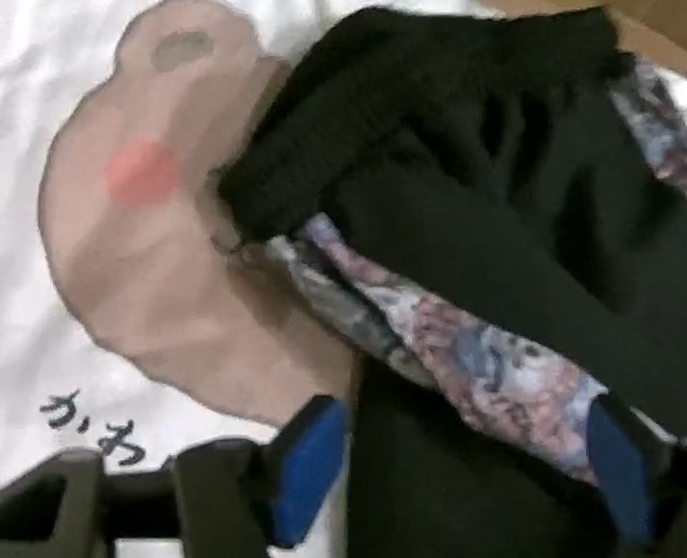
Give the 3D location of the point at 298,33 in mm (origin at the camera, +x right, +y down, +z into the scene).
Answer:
(-27, -132, 373)

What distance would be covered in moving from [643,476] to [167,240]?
0.26 metres

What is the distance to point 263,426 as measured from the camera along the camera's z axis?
0.971ft

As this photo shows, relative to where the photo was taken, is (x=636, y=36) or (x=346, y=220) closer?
(x=346, y=220)

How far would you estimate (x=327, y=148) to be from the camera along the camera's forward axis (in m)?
0.31

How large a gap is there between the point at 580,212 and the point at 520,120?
5.9cm

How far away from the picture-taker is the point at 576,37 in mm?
377

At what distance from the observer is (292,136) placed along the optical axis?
1.011 feet

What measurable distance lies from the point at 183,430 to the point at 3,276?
0.341ft

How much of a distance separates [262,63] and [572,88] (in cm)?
17.3

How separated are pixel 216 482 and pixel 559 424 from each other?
0.21 metres

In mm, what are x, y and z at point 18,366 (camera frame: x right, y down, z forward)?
(-138, 37, 279)

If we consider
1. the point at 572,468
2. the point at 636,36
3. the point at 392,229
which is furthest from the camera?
the point at 636,36

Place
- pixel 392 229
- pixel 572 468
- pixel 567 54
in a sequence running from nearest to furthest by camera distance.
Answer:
pixel 572 468, pixel 392 229, pixel 567 54

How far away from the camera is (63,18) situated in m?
0.34

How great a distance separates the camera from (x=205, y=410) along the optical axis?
292mm

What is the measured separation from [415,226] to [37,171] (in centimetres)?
17.8

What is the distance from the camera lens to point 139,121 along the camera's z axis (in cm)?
33.3

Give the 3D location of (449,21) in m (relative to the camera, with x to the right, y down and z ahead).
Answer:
(0.055, -0.140, 0.367)

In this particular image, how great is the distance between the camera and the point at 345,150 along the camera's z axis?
320 millimetres

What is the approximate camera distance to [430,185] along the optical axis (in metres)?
0.32
